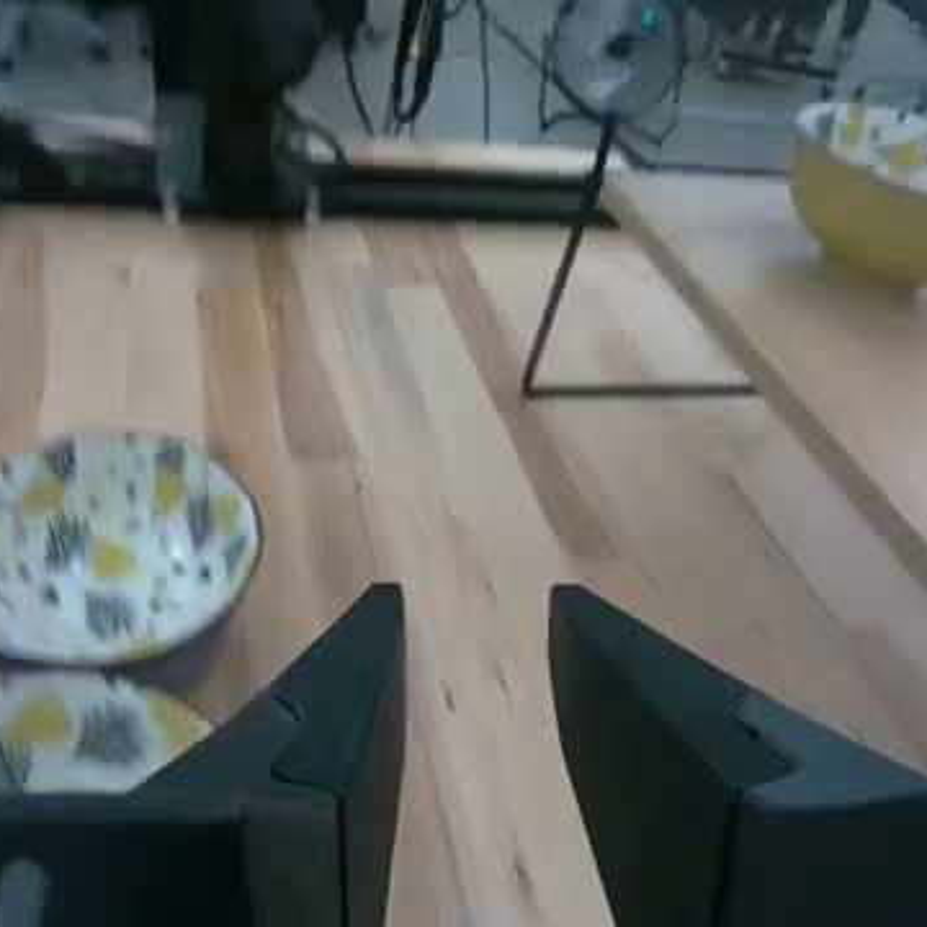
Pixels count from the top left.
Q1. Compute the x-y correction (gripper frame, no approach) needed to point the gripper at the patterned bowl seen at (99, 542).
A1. left 14.3 centimetres / down 10.6 centimetres

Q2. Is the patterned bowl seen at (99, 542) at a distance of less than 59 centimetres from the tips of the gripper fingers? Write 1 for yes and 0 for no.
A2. 1

